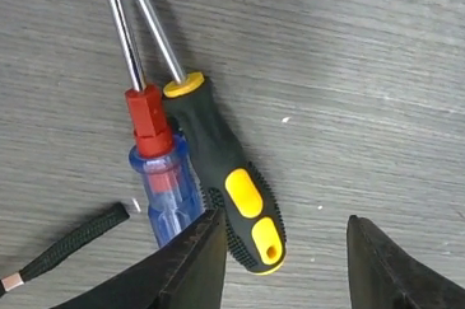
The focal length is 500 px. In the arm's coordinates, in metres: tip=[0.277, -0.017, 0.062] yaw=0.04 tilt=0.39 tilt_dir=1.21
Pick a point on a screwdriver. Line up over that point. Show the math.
Screwdriver: pixel (233, 183)
Where the gripper would land: (265, 143)
Error right in the picture ≈ -0.013 m
Error up in the picture ≈ -0.004 m
Picture right, in the arm's axes = (cos(yaw), sin(yaw)) = (cos(0.04), sin(0.04)) = (0.999, 0.040)
Picture up, in the arm's axes = (-sin(yaw), cos(yaw)) = (-0.040, 0.999)
Move = error right * picture right + error up * picture up = -0.013 * (0.999, 0.040) + (-0.004) * (-0.040, 0.999) = (-0.013, -0.005) m
Goal = tip + move = (0.277, -0.017) + (-0.013, -0.005) = (0.264, -0.022) m
Distance to move = sqrt((-0.013)^2 + (-0.005)^2) = 0.014 m
Lined up to begin with (within 0.02 m)? 0.014 < 0.02, so yes
